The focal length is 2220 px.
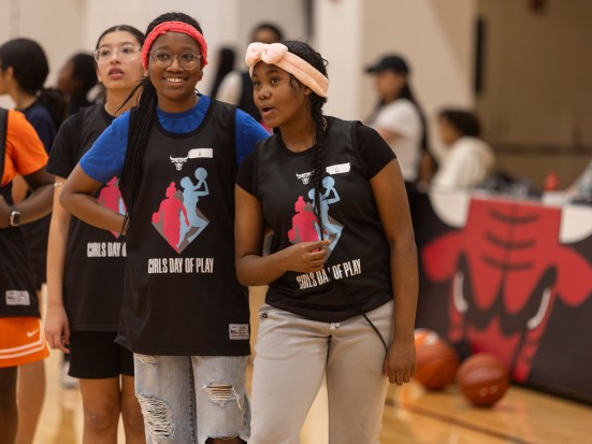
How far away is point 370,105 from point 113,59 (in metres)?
14.2

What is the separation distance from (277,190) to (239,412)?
76 cm

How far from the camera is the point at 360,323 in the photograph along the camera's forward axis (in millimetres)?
6936

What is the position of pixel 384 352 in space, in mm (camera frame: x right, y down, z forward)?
(277, 409, 6983)

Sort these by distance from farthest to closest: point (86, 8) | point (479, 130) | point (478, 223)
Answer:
point (86, 8), point (479, 130), point (478, 223)

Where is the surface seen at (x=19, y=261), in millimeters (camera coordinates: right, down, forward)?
(-1084, 156, 8717)

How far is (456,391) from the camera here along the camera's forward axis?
46.3 feet

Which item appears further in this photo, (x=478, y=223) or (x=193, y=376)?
(x=478, y=223)

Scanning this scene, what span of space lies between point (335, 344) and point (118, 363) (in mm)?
1338

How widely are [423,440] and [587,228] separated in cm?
234

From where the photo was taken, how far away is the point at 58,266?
787 centimetres

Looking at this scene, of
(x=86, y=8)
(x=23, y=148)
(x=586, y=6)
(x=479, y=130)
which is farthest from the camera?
(x=586, y=6)

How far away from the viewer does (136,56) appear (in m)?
8.17

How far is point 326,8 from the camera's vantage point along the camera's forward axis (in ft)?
74.8

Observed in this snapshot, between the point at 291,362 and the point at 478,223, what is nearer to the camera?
the point at 291,362

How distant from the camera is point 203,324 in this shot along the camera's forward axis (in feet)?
23.2

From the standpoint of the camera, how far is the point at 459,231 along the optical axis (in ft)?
50.7

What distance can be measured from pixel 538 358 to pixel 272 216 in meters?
7.26

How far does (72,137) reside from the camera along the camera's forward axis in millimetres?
8091

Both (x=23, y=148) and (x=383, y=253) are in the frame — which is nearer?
(x=383, y=253)

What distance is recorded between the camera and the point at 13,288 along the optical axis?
337 inches

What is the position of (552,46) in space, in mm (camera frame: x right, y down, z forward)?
(3553, -2423, 30699)

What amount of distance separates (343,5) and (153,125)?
15196 millimetres
